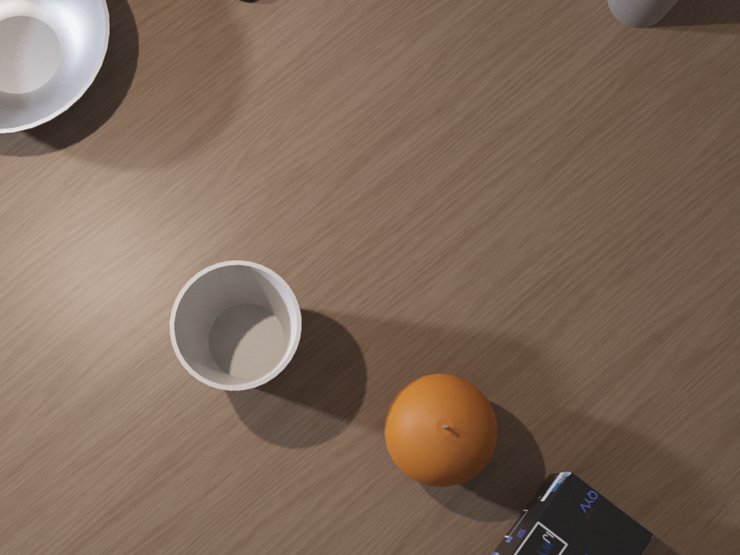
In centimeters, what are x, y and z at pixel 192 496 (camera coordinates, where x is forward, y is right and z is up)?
(76.8, -12.5, -15.4)

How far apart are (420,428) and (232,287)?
0.541 feet

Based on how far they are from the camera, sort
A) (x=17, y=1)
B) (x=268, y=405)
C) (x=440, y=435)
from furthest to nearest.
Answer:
(x=17, y=1) → (x=268, y=405) → (x=440, y=435)

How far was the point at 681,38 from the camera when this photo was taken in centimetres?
84.3

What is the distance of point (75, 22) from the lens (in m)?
0.827

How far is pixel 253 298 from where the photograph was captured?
0.782m

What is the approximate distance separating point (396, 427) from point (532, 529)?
4.29 inches

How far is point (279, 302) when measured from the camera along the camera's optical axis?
2.480 feet

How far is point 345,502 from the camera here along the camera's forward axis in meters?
0.769

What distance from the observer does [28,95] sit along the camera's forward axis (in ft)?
2.693

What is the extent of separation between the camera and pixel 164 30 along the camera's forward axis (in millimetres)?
837

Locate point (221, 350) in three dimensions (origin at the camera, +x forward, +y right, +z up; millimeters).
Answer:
(785, -107, -52)

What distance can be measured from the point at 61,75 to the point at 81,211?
4.21 inches

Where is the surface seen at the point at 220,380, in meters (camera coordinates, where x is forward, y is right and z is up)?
(0.729, -0.100, -0.069)

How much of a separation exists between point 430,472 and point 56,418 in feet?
0.890

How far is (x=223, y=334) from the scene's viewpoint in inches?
31.00

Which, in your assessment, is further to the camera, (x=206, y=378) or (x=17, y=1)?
(x=17, y=1)

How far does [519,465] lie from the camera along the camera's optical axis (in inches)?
30.55

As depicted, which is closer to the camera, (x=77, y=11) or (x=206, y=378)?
(x=206, y=378)

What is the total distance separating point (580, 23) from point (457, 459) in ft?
1.173

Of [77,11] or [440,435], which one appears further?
[77,11]

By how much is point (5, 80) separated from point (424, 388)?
1.295 ft

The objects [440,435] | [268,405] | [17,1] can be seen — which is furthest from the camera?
[17,1]
